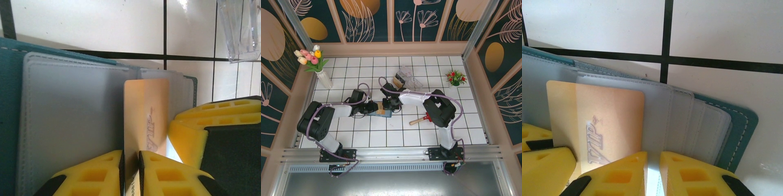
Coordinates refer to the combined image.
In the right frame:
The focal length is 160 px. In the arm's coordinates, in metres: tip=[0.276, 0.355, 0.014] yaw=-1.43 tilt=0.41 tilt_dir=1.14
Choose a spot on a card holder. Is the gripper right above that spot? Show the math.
Card holder: at (742, 122)
Spot straight below the gripper: (655, 159)
Offset right in the image ~ 0.043 m
Offset up in the image ~ 0.026 m
Image right, in the arm's axes = (cos(yaw), sin(yaw)) = (cos(-1.43), sin(-1.43)) = (0.140, -0.990)
Image up, in the arm's axes = (-sin(yaw), cos(yaw)) = (0.990, 0.140)
Move = offset right * image right + offset up * image up = 0.043 * (0.140, -0.990) + 0.026 * (0.990, 0.140) = (0.032, -0.039) m
Target = tip + move = (0.276, 0.355) + (0.032, -0.039) = (0.308, 0.316) m
Length of the move = sqrt(0.032**2 + (-0.039)**2) = 0.050 m
Lined up (within 0.02 m)? 0.050 >= 0.02, so no
